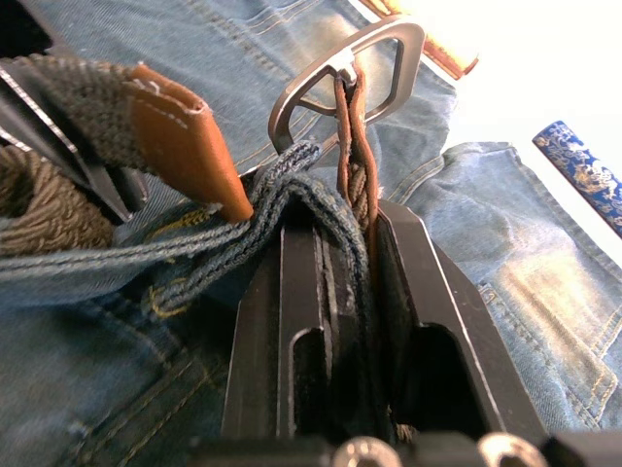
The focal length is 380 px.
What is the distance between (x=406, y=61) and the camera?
0.11 m

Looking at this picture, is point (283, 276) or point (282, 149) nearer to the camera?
point (283, 276)

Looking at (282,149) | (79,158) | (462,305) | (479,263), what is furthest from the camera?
(479,263)

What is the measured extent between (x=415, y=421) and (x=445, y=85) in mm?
359

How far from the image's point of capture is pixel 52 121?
77 mm

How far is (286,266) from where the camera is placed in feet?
0.22

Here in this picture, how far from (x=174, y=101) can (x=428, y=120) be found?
26.4 cm

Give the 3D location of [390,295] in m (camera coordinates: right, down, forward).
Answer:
(0.014, 0.012, 0.067)

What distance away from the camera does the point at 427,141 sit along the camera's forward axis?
27.7cm

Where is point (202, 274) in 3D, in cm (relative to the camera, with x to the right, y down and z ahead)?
(-2.4, 1.0, 8.3)

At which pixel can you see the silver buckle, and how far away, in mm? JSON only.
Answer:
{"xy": [384, 37], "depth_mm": 96}

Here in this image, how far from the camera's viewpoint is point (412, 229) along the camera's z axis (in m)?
0.07

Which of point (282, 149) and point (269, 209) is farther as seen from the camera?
point (282, 149)

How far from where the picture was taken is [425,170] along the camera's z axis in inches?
10.27

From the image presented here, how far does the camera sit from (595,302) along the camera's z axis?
26.8 cm

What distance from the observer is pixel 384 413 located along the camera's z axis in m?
0.07

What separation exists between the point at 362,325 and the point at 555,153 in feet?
1.39

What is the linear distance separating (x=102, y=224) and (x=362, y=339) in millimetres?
65
